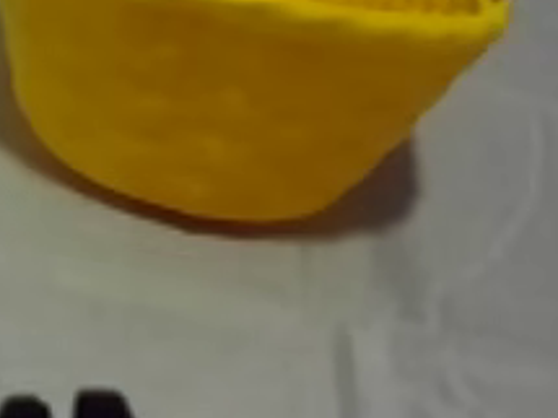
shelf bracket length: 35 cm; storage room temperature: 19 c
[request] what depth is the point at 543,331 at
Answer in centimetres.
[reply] 39.3
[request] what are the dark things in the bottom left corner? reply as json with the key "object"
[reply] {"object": "gripper fingertips"}
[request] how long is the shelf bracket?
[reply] 35 cm
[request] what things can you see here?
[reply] a yellow basket-like container on a pale cloth, and two dark gripper tips at the bottom left.
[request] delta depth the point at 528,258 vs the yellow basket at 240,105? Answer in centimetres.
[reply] 10.3
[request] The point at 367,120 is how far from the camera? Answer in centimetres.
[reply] 33.3
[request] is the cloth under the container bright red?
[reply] no, the cloth is a pale greyish white.
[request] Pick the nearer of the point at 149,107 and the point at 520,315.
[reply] point at 149,107
